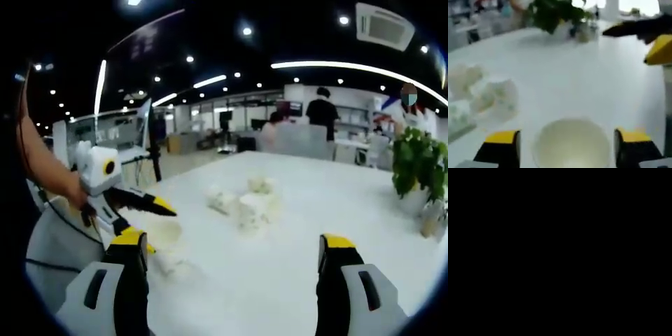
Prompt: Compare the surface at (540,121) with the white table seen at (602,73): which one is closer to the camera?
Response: The surface at (540,121)

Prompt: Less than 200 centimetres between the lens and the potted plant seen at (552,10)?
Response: Yes

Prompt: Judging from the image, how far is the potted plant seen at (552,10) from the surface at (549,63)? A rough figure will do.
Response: 31 centimetres

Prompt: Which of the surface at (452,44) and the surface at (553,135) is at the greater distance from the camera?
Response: The surface at (452,44)

